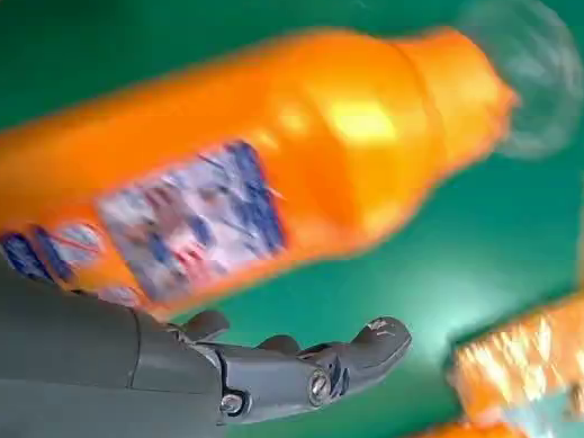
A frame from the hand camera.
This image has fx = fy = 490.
Which lies at a shorter distance from the camera: the spot at pixel (488,161) or the spot at pixel (510,383)? Closer: the spot at pixel (488,161)
Which lies at a shorter distance from the camera: the spot at pixel (533,150) or the spot at pixel (470,394)? Closer: the spot at pixel (533,150)
Which lies at a shorter distance from the camera: the spot at pixel (502,383) or the spot at pixel (236,305)? Closer: the spot at pixel (236,305)
For this image, determine the depth of the spot at pixel (410,428). Looks like 15.3 in.
What's the straight distance from the spot at pixel (533,150) over to the spot at pixel (488,161)? Close to 1.0 in.
